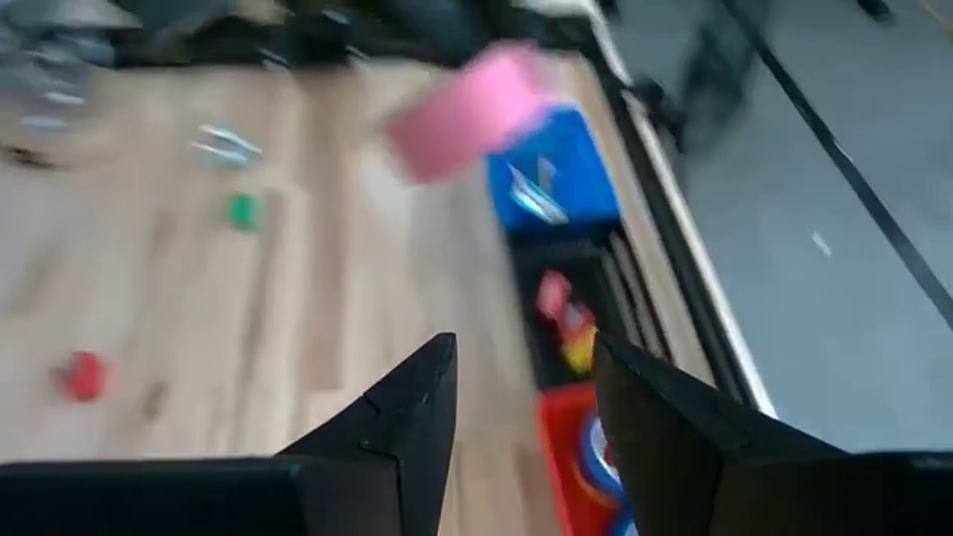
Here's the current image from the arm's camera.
**Question:** Which side of the photo, top or bottom, should a crop start from so that the blue tape roll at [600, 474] disappears before the pink tape?
1: top
2: bottom
**Answer:** 2

**Question:** Considering only the blue tape roll and the pink tape, is the pink tape in the background or the foreground?
1: the background
2: the foreground
**Answer:** 2

**Question:** A scanner reads this picture one horizontal line at a time, beginning with the bottom line. Which of the pink tape or the blue tape roll does it reach first?
1: the blue tape roll
2: the pink tape
**Answer:** 1

**Question:** Would the pink tape need a longer hook than the blue tape roll to pull it in to the camera?
1: yes
2: no
**Answer:** 2

